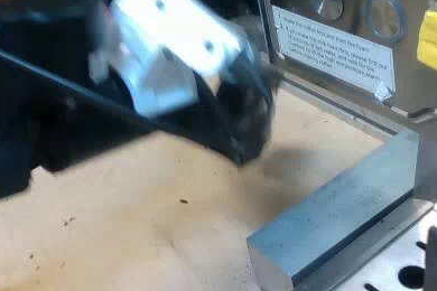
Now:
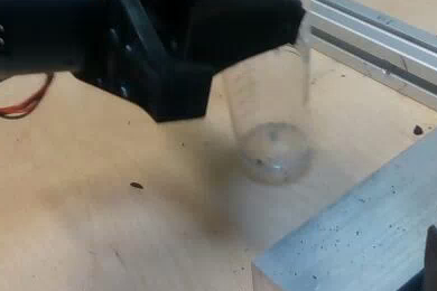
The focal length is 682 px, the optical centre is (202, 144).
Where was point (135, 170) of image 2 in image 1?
[182, 192]
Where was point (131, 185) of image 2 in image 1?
[180, 202]
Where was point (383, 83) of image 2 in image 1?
[353, 125]
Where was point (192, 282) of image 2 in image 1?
[217, 259]
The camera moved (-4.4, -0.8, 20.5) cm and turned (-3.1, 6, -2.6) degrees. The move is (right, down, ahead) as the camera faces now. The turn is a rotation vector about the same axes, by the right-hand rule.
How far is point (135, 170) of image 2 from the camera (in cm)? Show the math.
Same point in image 1: (182, 192)
Lens distortion: small
Without the rotation = (182, 192) rotated by (3.1, -6, 2.6) degrees = (109, 153)
Parallax in x = 109 - 135 = -26 px
Pixels from centre = 109 - 202 = -93 px
Depth = (focal length · move right - pixels from centre · move ahead) / parallax = (682 · (-4.4) - (-93) · 20.5) / (-26) = (-3000.8 - (-1906.5)) / (-26) = -1094.3 / (-26) = 42.1 cm
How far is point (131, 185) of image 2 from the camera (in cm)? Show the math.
Same point in image 1: (180, 202)
Lens distortion: small
Without the rotation = (180, 202) rotated by (3.1, -6, 2.6) degrees = (106, 163)
Parallax in x = 106 - 131 = -25 px
Pixels from centre = 106 - 202 = -96 px
Depth = (focal length · move right - pixels from centre · move ahead) / parallax = (682 · (-4.4) - (-96) · 20.5) / (-25) = (-3000.8 - (-1968)) / (-25) = -1032.8 / (-25) = 41.3 cm
